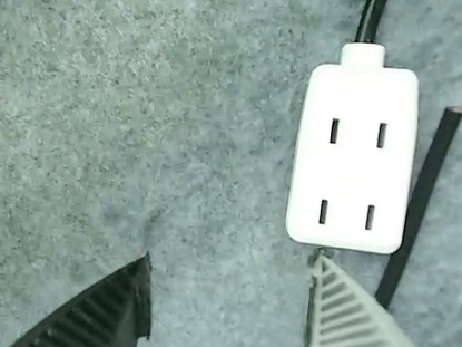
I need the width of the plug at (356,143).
The breadth of the plug at (356,143) is about 0.030 meters.

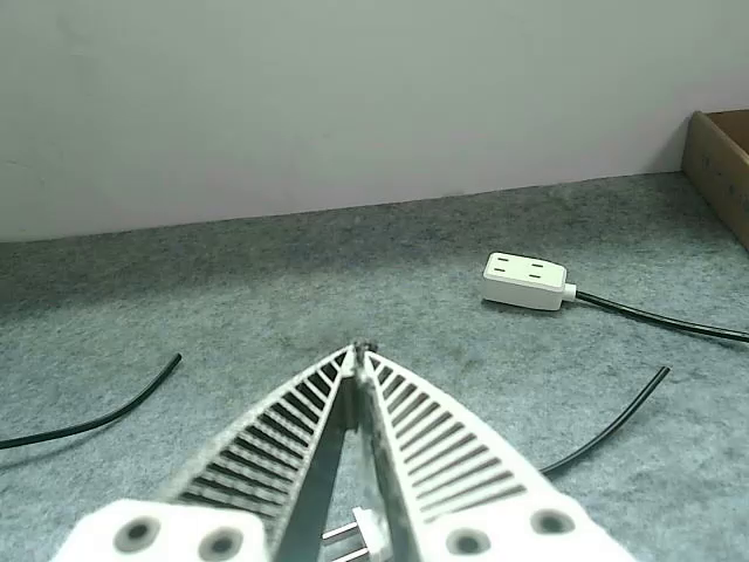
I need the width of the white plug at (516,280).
The breadth of the white plug at (516,280) is about 0.032 meters.

